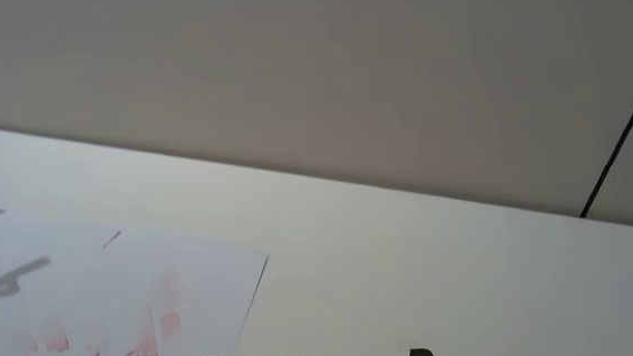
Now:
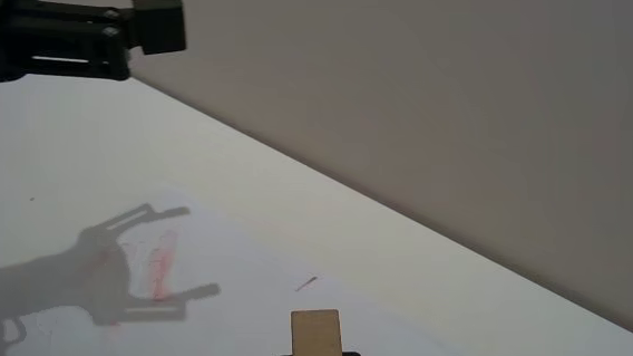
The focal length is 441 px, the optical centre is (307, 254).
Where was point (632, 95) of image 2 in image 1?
[316, 7]
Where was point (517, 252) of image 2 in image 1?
[302, 161]
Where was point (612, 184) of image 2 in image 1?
[336, 80]
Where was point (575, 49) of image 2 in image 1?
out of view
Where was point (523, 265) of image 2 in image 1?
[310, 170]
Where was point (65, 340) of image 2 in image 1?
out of view
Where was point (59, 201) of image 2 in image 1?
out of view
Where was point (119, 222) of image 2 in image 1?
out of view
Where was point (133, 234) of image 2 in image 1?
out of view
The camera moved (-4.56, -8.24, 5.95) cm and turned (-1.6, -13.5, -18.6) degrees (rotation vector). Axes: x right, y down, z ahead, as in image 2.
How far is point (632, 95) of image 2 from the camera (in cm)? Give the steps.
Match in image 1: (316, 7)
Lens distortion: small
Corrected for the turn = (316, 7) rotated by (1.6, 13.5, 18.6) degrees = (510, 11)
Shift in x = 510 - 632 = -122 px
Pixels from centre = 510 - 307 = 203 px
Depth = (focal length · move right - pixels from centre · move ahead) / shift = (441 · (-4.56) - 203 · 5.95) / (-122) = (-2010.96 - 1207.85) / (-122) = -3218.81 / (-122) = 26.4 cm
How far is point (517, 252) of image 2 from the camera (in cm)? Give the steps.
Match in image 1: (302, 161)
Lens distortion: small
Corrected for the turn = (302, 161) rotated by (1.6, 13.5, 18.6) degrees = (440, 165)
Shift in y = 165 - 252 = -87 px
Pixels from centre = 165 - 254 = -89 px
Depth = (focal length · move down - pixels from centre · move ahead) / shift = (441 · (-8.24) - (-89) · 5.95) / (-87) = (-3633.84 - (-529.55)) / (-87) = -3104.29 / (-87) = 35.7 cm
